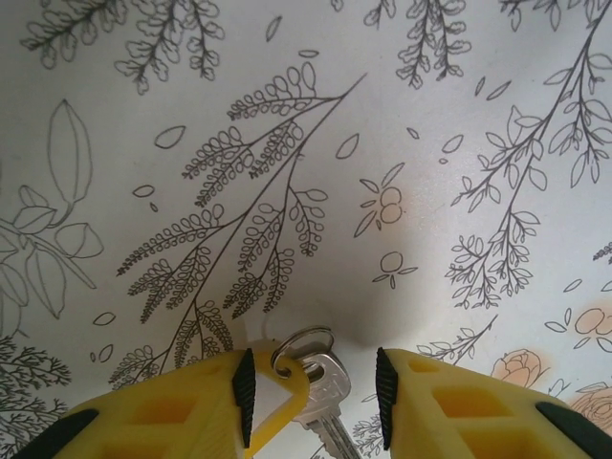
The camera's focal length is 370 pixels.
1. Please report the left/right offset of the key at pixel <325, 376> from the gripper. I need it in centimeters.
right: 0.3 cm
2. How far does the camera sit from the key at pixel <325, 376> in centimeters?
roughly 10.3 cm
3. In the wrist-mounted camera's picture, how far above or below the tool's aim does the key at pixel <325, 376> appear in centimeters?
down: 0.9 cm
